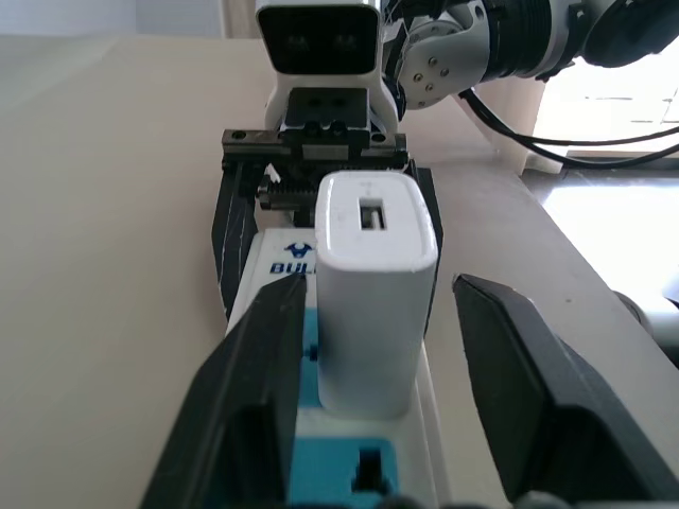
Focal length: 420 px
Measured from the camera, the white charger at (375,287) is 3.2 inches away.
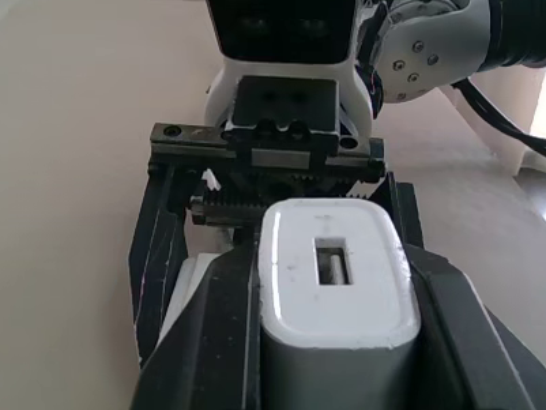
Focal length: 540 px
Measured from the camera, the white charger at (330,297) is 2.9 inches away.
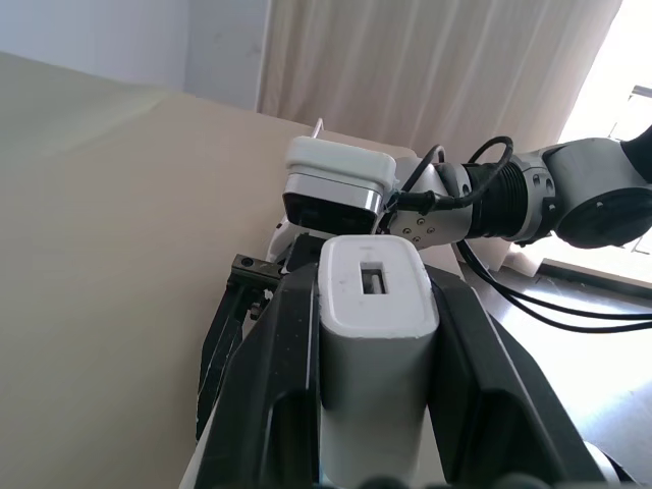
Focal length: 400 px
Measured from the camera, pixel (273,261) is 8.9 inches away.
